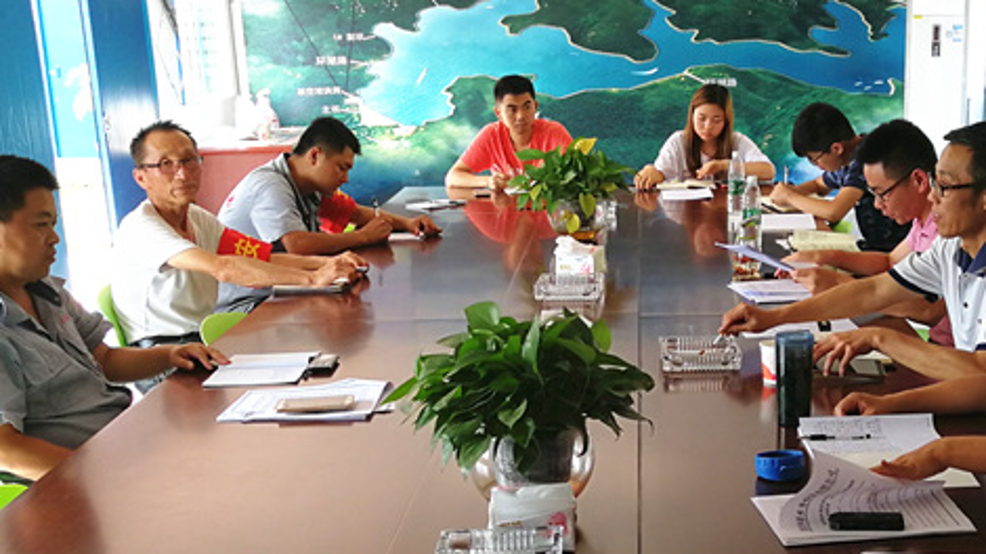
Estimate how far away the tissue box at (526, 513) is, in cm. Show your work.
Edges: (488, 517), (575, 517)
Real size ~ 13.1 cm
Size in pixels = 575 - 488 = 87 px
Focal length ~ 1360 px
Depth = focal length * real size / size in pixels = 1360 * 13.1 / 87 = 204.8 cm
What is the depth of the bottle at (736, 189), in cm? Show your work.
Edges: (738, 147), (736, 244)
Real size ~ 33.5 cm
Size in pixels = sqrt((738 - 736)**2 + (244 - 147)**2) = 97 px
Depth = focal length * real size / size in pixels = 1360 * 33.5 / 97 = 469.7 cm
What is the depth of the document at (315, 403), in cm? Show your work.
Edges: (229, 405), (382, 405)
Real size ~ 32.0 cm
Size in pixels = 382 - 229 = 153 px
Depth = focal length * real size / size in pixels = 1360 * 32.0 / 153 = 284.4 cm
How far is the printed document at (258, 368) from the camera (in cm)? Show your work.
Edges: (203, 386), (330, 356)
Real size ~ 30.2 cm
Size in pixels = sqrt((330 - 203)**2 + (386 - 356)**2) = 130 px
Depth = focal length * real size / size in pixels = 1360 * 30.2 / 130 = 315.9 cm
